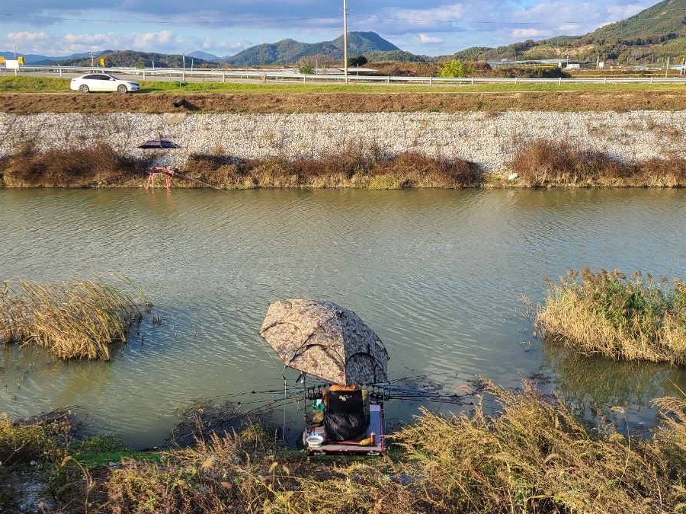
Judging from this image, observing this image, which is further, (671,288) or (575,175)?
(575,175)

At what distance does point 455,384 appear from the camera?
42.0ft

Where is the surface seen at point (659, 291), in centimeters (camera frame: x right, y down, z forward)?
(783, 84, 1458)

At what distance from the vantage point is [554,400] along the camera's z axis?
11554 mm

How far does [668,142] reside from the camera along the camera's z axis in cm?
3784

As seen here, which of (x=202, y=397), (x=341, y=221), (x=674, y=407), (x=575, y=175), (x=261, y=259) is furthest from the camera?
(x=575, y=175)

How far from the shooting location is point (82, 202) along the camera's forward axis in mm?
30249

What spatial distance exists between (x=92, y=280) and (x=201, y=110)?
2728cm

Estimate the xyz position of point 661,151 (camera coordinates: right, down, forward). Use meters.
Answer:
(20.03, -6.62, 36.94)

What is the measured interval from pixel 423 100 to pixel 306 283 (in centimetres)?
2969

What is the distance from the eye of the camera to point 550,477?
656 centimetres

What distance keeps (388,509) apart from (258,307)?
10741 mm

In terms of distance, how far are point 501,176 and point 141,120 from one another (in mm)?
23747

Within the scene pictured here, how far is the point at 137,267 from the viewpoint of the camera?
65.4 ft

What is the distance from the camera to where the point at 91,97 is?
44.2m

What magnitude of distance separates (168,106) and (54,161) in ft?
33.7

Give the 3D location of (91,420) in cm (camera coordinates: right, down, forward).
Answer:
(-482, 313, 1157)

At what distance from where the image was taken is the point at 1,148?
36.9 metres

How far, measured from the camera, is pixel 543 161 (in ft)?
114

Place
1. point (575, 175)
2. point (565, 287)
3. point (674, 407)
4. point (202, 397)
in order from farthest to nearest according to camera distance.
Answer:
1. point (575, 175)
2. point (565, 287)
3. point (202, 397)
4. point (674, 407)

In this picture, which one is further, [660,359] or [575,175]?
[575,175]

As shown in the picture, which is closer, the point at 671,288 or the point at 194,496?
the point at 194,496

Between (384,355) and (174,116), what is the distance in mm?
33926
